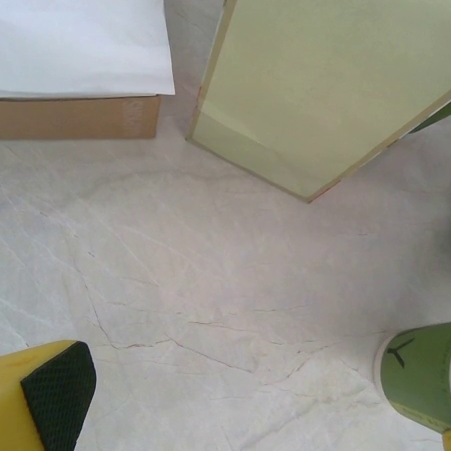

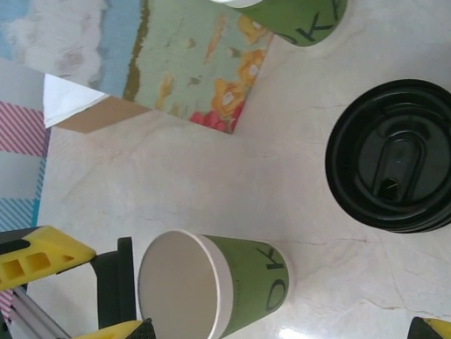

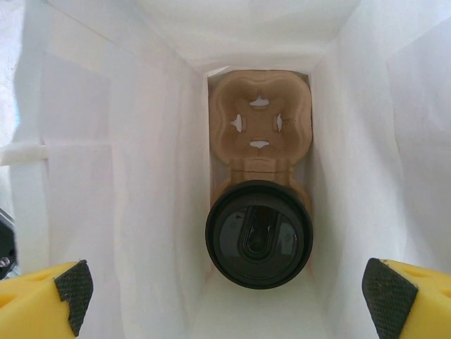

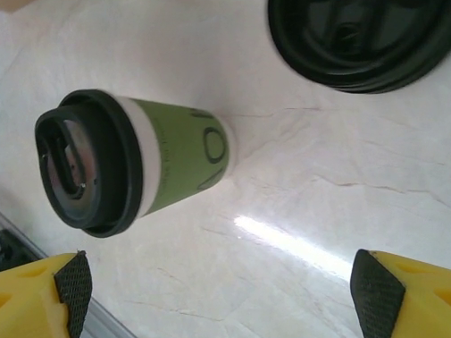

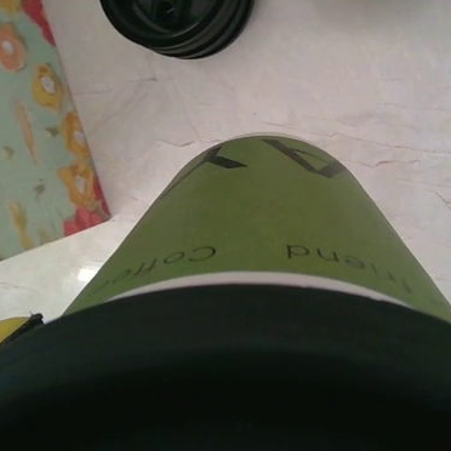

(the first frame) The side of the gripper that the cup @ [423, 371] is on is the right.
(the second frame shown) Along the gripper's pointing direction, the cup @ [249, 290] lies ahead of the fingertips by 0.126 meters.
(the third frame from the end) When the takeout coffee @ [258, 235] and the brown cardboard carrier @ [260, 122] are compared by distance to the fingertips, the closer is the takeout coffee.
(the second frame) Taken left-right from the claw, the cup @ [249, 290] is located 0.021 meters left.
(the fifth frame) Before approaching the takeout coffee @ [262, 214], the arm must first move 0.002 meters right and 0.027 meters up.
